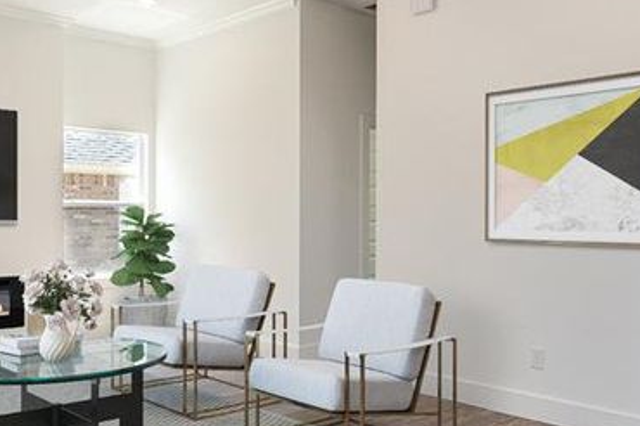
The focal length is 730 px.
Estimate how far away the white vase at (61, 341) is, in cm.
362.3
